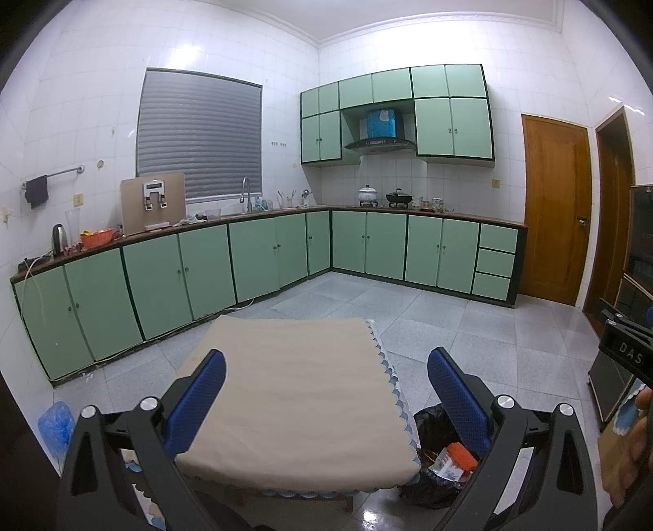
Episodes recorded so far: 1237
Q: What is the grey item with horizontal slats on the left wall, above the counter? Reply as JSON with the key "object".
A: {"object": "window blind"}
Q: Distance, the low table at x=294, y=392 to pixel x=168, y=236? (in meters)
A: 1.47 metres
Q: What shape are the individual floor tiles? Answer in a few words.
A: Flat and rectangular
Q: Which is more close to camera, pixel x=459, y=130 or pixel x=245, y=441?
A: pixel x=245, y=441
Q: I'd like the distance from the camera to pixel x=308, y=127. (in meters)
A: 2.76 metres
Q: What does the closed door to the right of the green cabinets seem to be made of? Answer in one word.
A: Wood
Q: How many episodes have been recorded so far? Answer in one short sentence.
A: So far, 1237 episodes have been recorded.
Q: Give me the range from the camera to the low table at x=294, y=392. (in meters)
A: 0.51 metres
